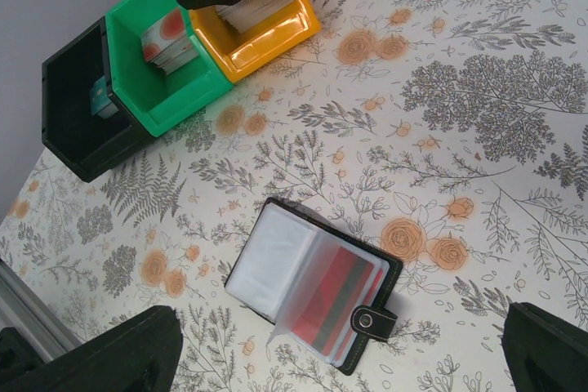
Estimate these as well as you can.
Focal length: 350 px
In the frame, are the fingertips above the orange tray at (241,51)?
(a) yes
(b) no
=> (b) no
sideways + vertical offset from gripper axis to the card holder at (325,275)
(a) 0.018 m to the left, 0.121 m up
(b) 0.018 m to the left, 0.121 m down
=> (b) 0.018 m to the left, 0.121 m down
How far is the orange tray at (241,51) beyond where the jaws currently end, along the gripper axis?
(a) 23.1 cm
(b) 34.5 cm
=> (b) 34.5 cm
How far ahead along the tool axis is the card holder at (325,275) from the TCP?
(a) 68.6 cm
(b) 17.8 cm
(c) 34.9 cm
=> (b) 17.8 cm
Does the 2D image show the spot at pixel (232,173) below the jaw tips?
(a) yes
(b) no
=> (b) no
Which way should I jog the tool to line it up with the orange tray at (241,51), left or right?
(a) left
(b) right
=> (a) left
